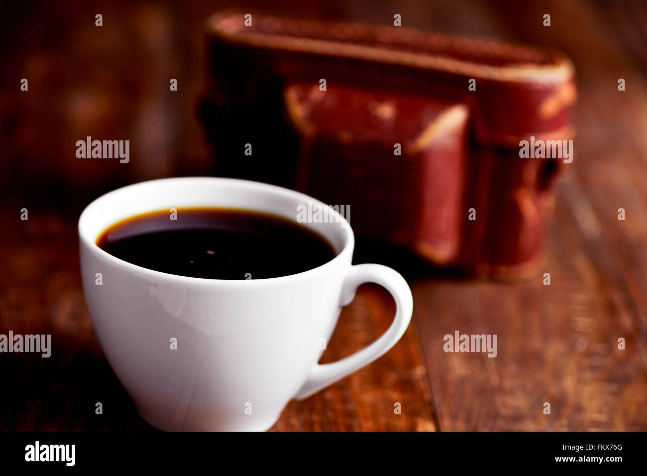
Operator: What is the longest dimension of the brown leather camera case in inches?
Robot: 6.2 inches.
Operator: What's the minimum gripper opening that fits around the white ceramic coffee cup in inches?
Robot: 3.8 inches.
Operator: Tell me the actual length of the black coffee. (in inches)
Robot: 3.0 inches.
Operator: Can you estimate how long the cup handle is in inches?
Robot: 2.0 inches.
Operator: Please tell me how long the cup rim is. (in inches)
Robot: 3.3 inches.
